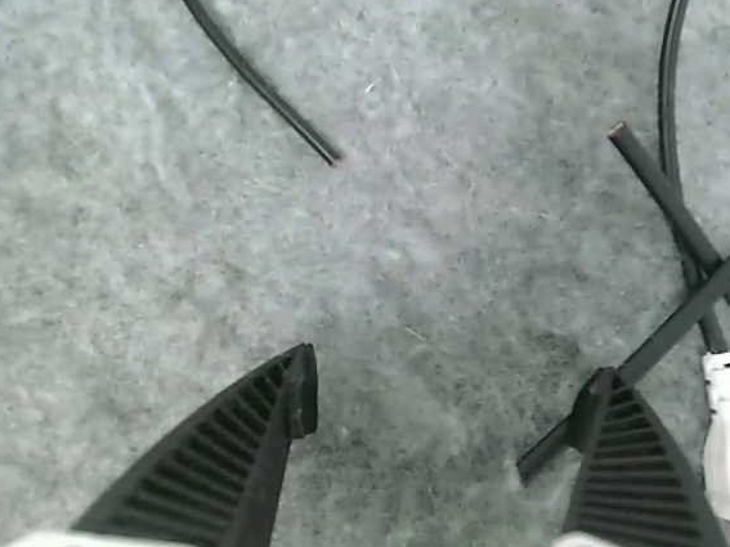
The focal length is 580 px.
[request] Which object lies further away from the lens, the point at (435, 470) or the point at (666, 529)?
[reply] The point at (435, 470)
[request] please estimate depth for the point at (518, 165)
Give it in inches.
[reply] About 5.9 in
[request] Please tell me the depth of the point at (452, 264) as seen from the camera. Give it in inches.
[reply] About 5.7 in
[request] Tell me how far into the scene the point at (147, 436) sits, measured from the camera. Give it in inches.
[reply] About 5.2 in
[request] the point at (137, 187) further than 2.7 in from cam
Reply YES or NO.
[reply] YES
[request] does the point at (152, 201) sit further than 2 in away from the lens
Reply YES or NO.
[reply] YES
